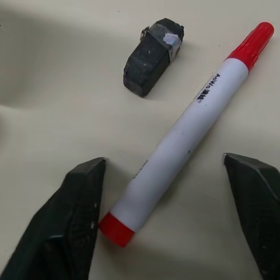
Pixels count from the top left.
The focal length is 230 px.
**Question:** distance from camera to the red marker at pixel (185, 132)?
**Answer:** Around 0.095 m.

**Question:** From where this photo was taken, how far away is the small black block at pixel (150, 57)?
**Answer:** Roughly 0.101 m.

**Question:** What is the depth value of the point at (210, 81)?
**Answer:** 0.104 m or so.

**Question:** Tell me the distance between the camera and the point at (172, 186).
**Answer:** Around 0.099 m.

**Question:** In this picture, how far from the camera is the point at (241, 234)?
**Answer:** I'd estimate 0.090 m.

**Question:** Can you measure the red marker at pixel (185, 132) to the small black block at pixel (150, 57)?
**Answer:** That's roughly 0.037 m.

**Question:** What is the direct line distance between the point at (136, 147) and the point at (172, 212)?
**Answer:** ~0.032 m

